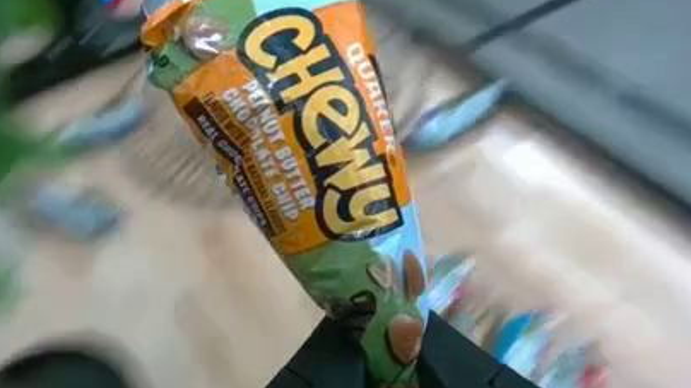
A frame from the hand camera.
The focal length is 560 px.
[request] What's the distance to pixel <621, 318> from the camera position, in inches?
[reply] 17.0 inches
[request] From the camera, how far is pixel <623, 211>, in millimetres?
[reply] 502 millimetres
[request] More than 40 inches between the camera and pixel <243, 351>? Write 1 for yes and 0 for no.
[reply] 0
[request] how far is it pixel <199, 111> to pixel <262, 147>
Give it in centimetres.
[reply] 1.1 centimetres
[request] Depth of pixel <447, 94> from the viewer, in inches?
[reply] 25.2 inches
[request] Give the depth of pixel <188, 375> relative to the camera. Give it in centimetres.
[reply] 43.9 centimetres
